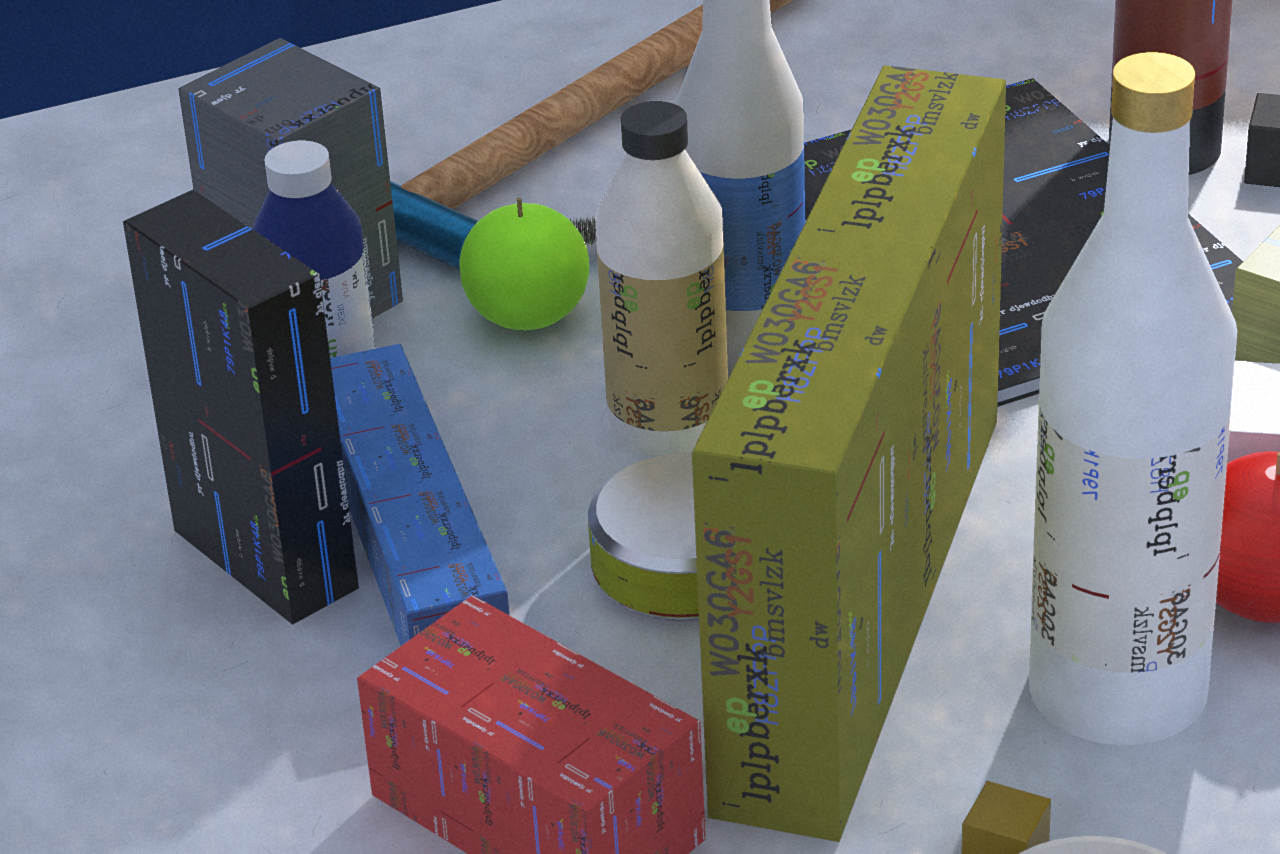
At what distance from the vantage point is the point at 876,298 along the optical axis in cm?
127.4

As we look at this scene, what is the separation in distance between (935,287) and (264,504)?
308 millimetres

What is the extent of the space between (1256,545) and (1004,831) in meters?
0.19

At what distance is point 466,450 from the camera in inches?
59.90

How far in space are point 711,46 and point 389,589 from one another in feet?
0.96

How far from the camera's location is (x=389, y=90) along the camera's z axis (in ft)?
5.90

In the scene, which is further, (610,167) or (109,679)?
(610,167)

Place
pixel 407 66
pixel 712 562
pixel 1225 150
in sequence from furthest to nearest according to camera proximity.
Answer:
1. pixel 407 66
2. pixel 1225 150
3. pixel 712 562

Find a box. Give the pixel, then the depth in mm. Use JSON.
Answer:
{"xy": [244, 403], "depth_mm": 1362}

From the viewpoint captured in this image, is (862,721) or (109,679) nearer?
(862,721)

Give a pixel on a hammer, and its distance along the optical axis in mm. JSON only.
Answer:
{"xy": [534, 137], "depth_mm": 1713}

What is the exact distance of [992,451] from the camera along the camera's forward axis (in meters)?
1.50

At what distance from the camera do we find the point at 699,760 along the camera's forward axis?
4.172ft

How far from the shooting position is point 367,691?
1290mm

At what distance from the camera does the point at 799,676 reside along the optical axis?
124.8 centimetres

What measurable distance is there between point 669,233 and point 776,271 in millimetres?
101

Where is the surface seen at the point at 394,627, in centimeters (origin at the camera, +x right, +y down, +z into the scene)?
(-10.9, 8.9, 141.4)

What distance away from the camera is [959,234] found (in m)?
1.35

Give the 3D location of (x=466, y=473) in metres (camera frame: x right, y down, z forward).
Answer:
(-0.082, 0.022, 1.507)
